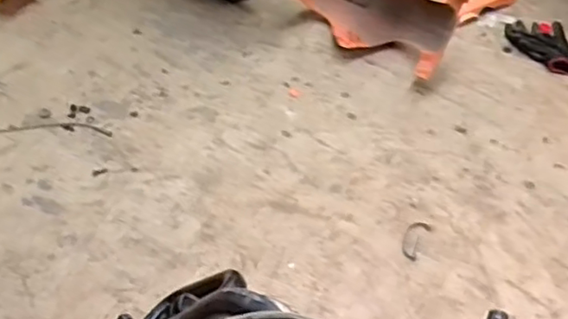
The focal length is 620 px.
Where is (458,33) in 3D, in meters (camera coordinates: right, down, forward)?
(0.436, -0.315, 1.619)

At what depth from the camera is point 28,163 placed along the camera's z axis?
1.154 m

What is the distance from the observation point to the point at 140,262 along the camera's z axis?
1002 mm

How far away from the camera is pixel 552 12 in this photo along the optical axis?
5.856ft

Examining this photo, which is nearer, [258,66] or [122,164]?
[122,164]

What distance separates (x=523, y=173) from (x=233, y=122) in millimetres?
598

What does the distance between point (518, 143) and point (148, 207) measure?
787 mm

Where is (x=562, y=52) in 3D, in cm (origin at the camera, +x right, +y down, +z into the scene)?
(67.8, -26.0, 159.1)

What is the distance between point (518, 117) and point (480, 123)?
0.317ft

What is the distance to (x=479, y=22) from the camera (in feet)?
5.436

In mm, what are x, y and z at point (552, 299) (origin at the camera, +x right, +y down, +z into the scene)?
(452, 239, 1074)

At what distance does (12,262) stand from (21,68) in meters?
0.499

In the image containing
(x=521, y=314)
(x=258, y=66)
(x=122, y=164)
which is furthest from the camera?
(x=258, y=66)

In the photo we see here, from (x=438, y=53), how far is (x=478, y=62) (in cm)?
17.2

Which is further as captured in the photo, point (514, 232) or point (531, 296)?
point (514, 232)

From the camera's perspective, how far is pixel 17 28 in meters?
1.388

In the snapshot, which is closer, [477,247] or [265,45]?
[477,247]

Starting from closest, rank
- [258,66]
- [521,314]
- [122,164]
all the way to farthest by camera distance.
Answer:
[521,314]
[122,164]
[258,66]

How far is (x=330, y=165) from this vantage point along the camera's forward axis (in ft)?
4.077

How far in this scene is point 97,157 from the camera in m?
1.235

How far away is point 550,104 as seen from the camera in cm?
146.7

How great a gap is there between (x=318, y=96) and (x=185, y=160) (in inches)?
13.80

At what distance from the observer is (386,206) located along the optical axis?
118.8 cm
